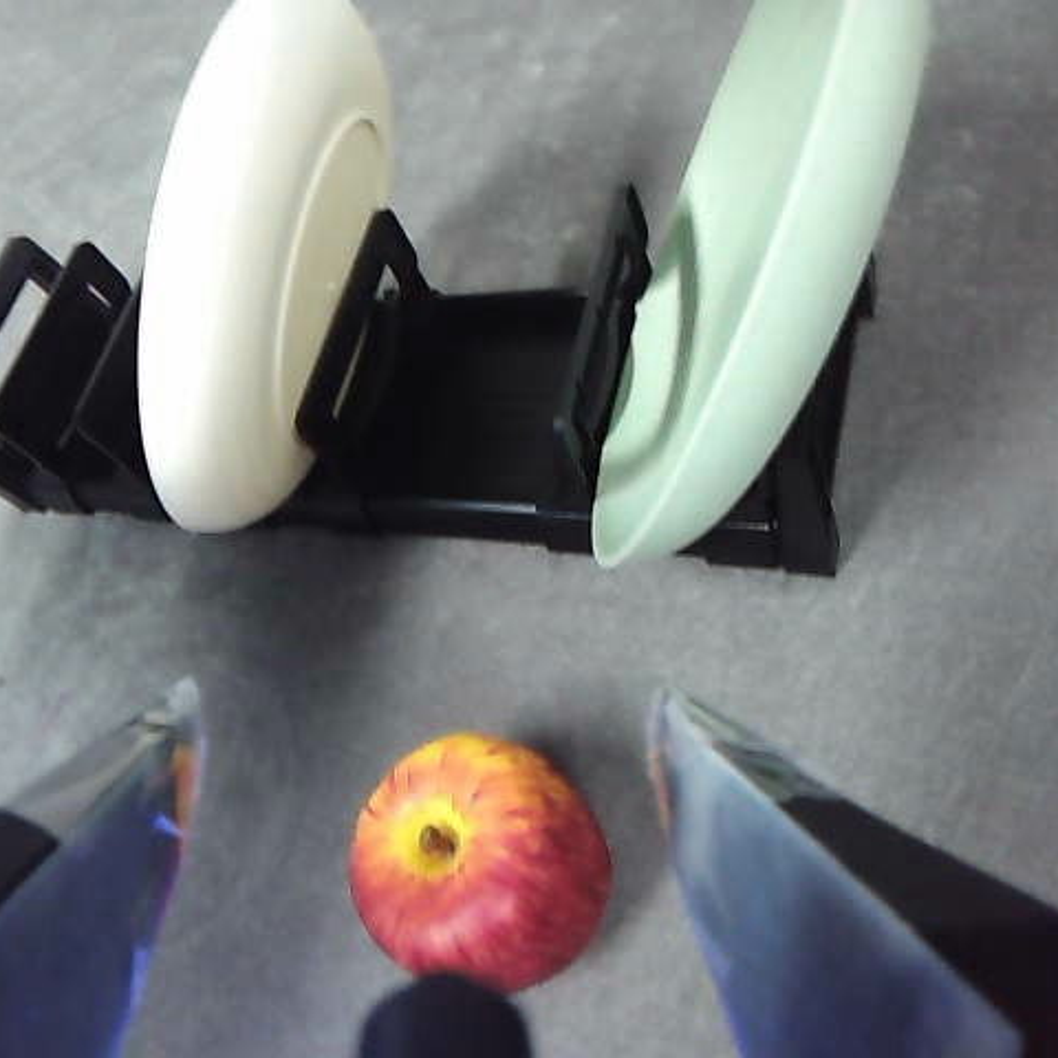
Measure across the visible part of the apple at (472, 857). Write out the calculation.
True span ~ 7.6 cm
Endpoints: (353, 834), (610, 885)
Span in pixels = sqrt((610 - 353)**2 + (885 - 834)**2) = 262 px
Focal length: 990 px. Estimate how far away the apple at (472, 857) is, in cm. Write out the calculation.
Depth = focal length * true span / span in pixels = 990 * 7.6 / 262 = 28.7 cm
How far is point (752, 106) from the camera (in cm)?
33.9
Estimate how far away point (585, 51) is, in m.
0.513
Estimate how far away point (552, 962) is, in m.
0.276
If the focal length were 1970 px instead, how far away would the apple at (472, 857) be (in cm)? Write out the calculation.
Depth = focal length * true span / span in pixels = 1970 * 7.6 / 262 = 57.1 cm
